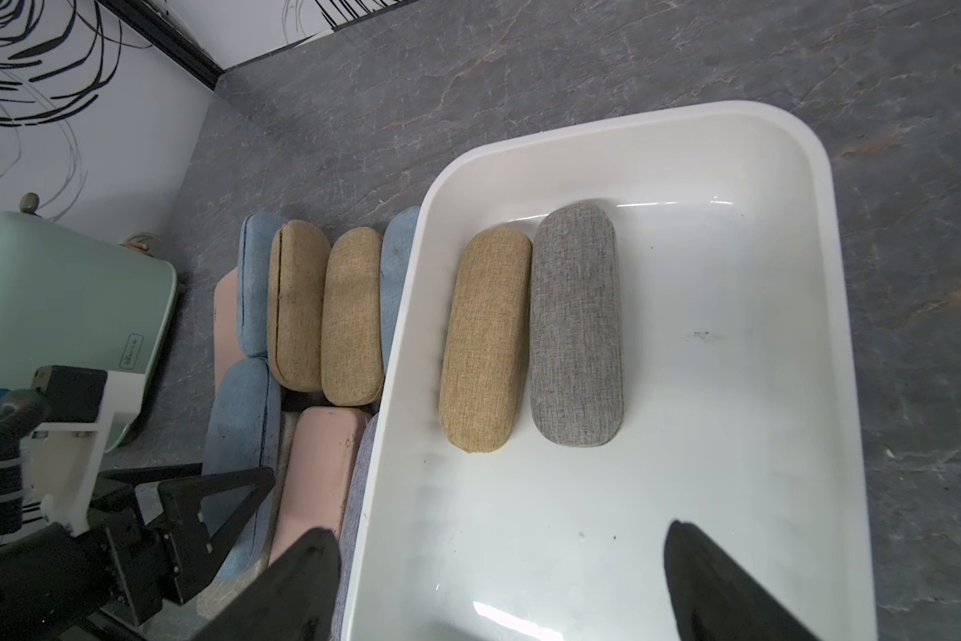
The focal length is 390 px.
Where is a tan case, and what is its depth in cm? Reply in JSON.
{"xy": [485, 336], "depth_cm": 28.0}
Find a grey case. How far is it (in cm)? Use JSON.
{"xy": [577, 330], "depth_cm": 25.5}
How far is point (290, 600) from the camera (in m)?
0.075
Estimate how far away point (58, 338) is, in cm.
40.7
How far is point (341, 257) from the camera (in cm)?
37.5
